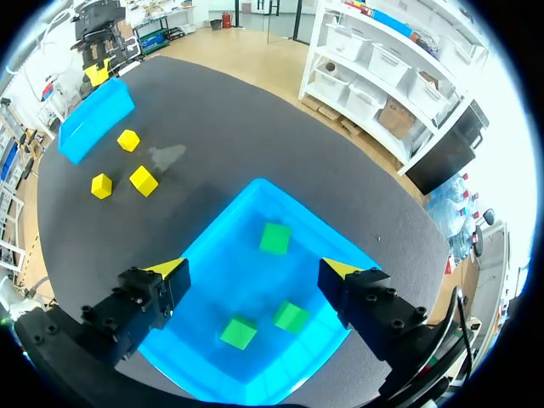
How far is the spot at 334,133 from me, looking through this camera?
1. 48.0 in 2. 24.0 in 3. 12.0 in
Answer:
3
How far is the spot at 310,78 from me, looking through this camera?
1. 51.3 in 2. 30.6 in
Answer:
1
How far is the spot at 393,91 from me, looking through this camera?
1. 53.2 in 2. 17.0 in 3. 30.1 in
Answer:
3
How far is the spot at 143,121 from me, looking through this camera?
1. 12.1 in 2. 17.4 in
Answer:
1
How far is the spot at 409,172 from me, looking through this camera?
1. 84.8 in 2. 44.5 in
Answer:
2
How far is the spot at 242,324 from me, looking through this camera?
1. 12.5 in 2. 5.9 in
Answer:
2
